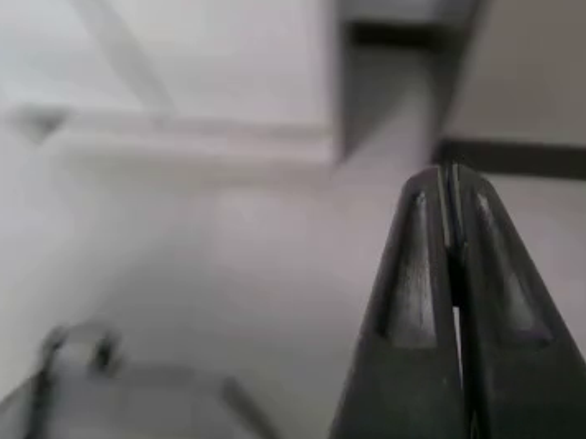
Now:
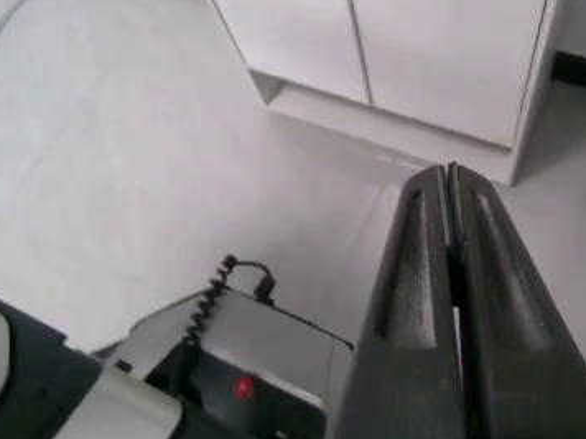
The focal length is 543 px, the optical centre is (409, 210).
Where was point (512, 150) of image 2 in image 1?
[331, 130]
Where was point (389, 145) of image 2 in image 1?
[203, 154]
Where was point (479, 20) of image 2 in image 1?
[255, 11]
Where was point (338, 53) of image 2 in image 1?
[114, 70]
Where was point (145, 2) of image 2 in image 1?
out of view
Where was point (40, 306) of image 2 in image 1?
out of view
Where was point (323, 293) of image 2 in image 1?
[178, 326]
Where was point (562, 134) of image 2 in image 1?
[373, 100]
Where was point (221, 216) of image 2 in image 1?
[33, 280]
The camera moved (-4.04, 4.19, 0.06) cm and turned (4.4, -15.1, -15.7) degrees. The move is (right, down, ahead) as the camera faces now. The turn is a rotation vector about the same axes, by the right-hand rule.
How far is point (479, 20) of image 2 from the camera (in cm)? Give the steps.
Same point in image 1: (255, 11)
Lens distortion: small
With the camera's turn undone = (255, 11) rotated by (-4.4, 15.1, 15.7) degrees = (453, 48)
Shift in y = 48 - 20 = 28 px
Pixels from centre = 48 - 210 = -162 px
Depth = (focal length · move down - pixels from centre · move ahead) / shift = (543 · 4.19 - (-162) · 0.06) / 28 = (2275.17 - (-9.72)) / 28 = 2284.89 / 28 = 81.6 cm
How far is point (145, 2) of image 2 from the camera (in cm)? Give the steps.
Same point in image 1: out of view, so can't triangulate
Depth ≈ 122.5 cm
